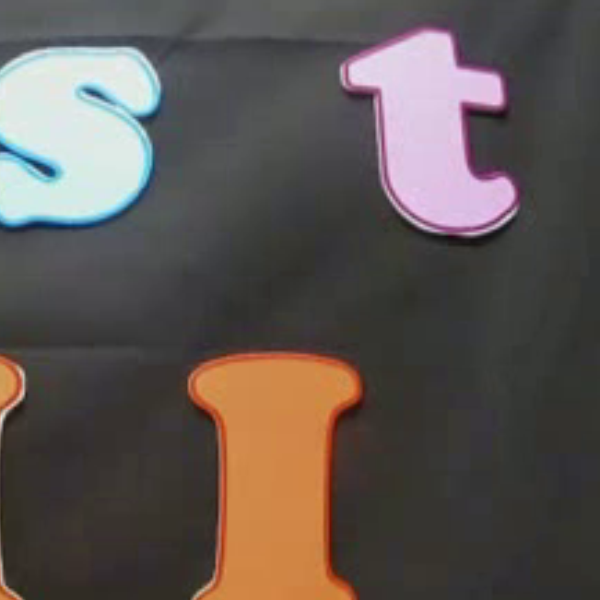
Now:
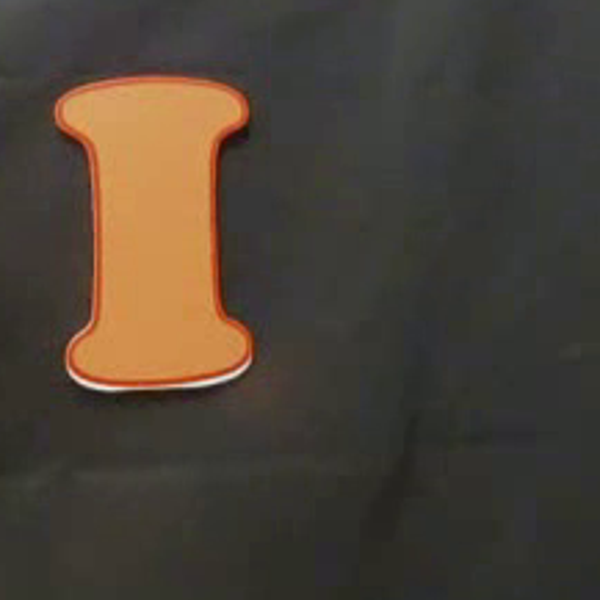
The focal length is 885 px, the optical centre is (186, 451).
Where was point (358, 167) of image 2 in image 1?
[457, 434]
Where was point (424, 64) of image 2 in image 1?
[518, 330]
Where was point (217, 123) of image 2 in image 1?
[333, 399]
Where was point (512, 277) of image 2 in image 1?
[589, 531]
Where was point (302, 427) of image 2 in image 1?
out of view
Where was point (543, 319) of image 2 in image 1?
out of view
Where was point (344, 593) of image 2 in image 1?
out of view
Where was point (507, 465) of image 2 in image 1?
out of view
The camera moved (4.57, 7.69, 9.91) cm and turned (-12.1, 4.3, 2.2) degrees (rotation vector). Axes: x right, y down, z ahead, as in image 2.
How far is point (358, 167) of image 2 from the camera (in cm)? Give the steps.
In image 1: (457, 434)
Lens distortion: too large to triangulate
Depth by eye ~ 72.3 cm
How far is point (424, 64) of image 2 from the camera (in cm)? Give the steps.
In image 1: (518, 330)
Lens distortion: too large to triangulate
Depth by eye ~ 71.6 cm
